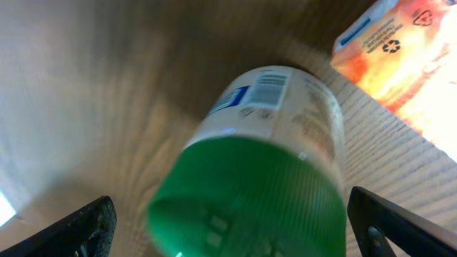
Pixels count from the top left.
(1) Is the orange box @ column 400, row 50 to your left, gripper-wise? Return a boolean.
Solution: false
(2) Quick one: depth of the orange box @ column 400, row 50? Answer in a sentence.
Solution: From the lens, the orange box @ column 400, row 50 is about 0.077 metres away.
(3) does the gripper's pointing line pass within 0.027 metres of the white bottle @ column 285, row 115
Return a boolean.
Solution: false
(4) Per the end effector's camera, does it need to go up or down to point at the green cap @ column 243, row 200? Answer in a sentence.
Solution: In this camera frame, the fingers aim at the green cap @ column 243, row 200 once they move up.
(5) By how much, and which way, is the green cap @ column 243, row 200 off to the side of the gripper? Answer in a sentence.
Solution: Lining my fingers up with the green cap @ column 243, row 200 takes a sideways move of 0.005 metres to the right.
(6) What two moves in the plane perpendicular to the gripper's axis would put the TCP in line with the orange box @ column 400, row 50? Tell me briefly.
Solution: It's 0.059 metres to the right and 0.063 metres up.
